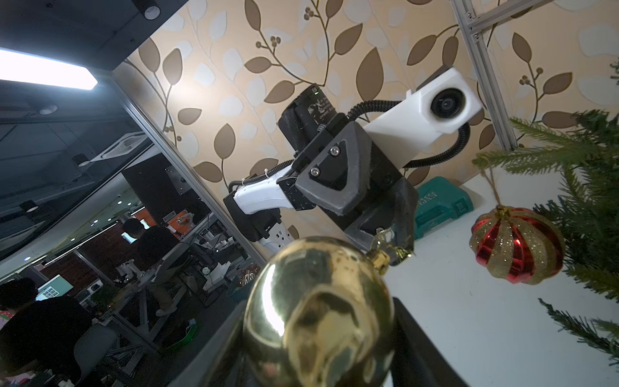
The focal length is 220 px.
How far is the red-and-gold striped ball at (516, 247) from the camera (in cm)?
21.4
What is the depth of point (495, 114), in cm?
77.1
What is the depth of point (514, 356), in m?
0.37
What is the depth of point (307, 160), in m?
0.21
